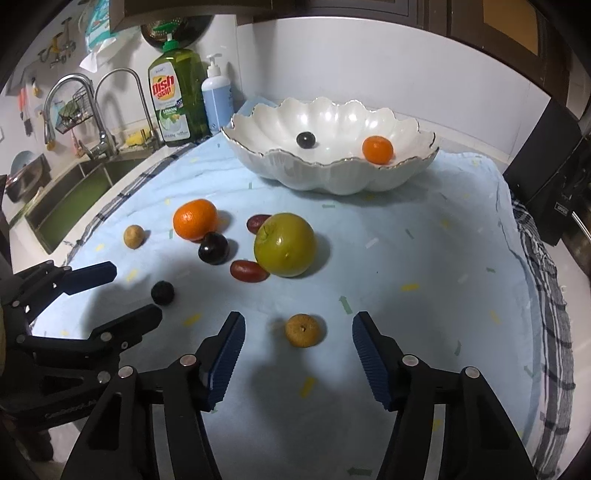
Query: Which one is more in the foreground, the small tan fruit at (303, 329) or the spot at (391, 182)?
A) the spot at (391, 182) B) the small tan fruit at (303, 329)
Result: B)
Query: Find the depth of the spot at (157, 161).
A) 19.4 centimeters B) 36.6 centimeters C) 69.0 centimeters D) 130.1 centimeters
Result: B)
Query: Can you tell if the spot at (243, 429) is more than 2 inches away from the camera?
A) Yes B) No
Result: A)
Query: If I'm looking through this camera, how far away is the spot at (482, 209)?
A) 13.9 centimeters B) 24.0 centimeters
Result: B)
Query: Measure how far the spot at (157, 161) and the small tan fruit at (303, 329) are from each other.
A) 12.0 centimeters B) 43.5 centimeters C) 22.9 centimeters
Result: B)
